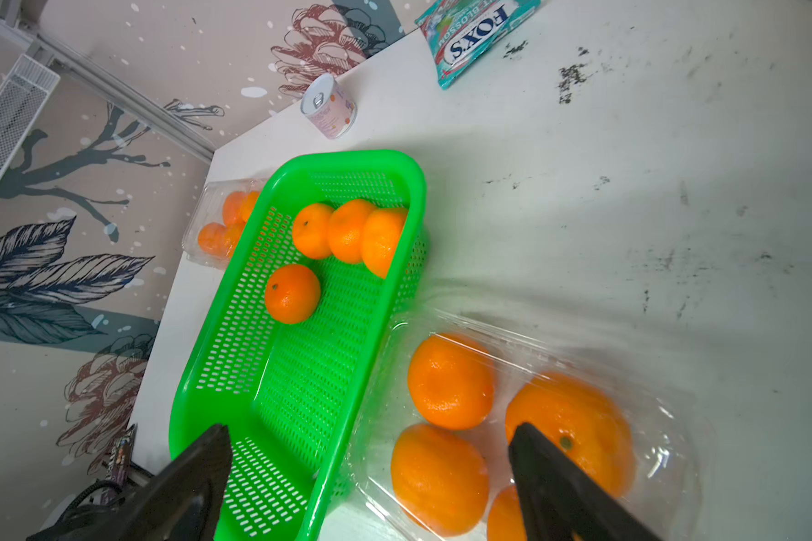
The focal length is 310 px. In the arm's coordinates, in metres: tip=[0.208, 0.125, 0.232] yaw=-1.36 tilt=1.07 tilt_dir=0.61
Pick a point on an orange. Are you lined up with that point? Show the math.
Orange: at (438, 465)
Where the gripper would land, going straight down: (525, 438)
Offset right in the image ~ -0.049 m
Offset up in the image ~ -0.016 m
Image right, in the arm's axes = (cos(yaw), sin(yaw)) = (cos(-1.36), sin(-1.36)) = (0.209, -0.978)
Image up, in the arm's axes = (-sin(yaw), cos(yaw)) = (0.978, 0.209)
Move = offset right * image right + offset up * image up = -0.049 * (0.209, -0.978) + (-0.016) * (0.978, 0.209) = (-0.026, 0.045) m
Target = tip + move = (0.208, 0.125) + (-0.026, 0.045) = (0.182, 0.170) m
Distance to move = sqrt((-0.026)**2 + 0.045**2) = 0.052 m
Lined up (within 0.02 m)? 0.052 >= 0.02, so no
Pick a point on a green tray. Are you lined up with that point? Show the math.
Green tray: at (273, 379)
Where the gripper would land, going straight down: (525, 438)
Offset right in the image ~ -0.317 m
Offset up in the image ~ 0.067 m
Image right, in the arm's axes = (cos(yaw), sin(yaw)) = (cos(-1.36), sin(-1.36)) = (0.209, -0.978)
Image up, in the arm's axes = (-sin(yaw), cos(yaw)) = (0.978, 0.209)
Move = offset right * image right + offset up * image up = -0.317 * (0.209, -0.978) + 0.067 * (0.978, 0.209) = (-0.001, 0.324) m
Target = tip + move = (0.208, 0.125) + (-0.001, 0.324) = (0.207, 0.449) m
Distance to move = sqrt((-0.001)**2 + 0.324**2) = 0.324 m
Lined up (within 0.02 m)? 0.324 >= 0.02, so no
